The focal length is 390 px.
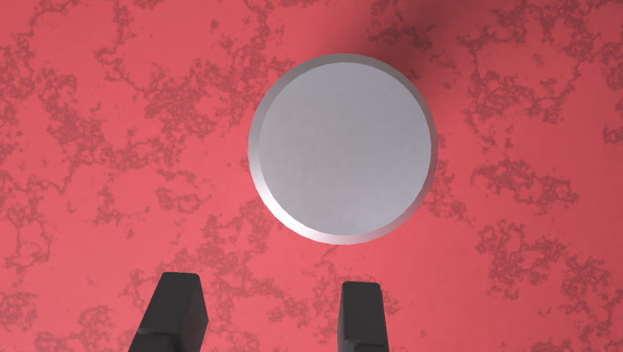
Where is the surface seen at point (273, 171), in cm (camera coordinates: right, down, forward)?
(-1.3, -0.1, 13.1)

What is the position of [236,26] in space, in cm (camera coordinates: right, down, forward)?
(-4.7, -9.4, 24.7)

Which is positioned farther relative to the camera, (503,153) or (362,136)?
(503,153)

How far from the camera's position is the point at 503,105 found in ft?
0.847

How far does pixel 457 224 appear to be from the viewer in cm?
26.0

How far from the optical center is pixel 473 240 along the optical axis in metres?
0.261

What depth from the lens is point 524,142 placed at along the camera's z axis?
0.853 feet

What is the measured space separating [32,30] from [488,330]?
1.142ft

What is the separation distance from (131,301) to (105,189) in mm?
73

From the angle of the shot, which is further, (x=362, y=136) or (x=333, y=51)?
(x=333, y=51)

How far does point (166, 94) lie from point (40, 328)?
16.8cm

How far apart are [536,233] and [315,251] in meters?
0.148

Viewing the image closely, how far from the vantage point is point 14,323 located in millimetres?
249

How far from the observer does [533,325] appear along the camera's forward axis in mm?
266

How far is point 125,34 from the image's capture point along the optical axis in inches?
9.62

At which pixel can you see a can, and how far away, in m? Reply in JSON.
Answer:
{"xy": [343, 149], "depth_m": 0.132}

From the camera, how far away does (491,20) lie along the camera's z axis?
0.255 meters
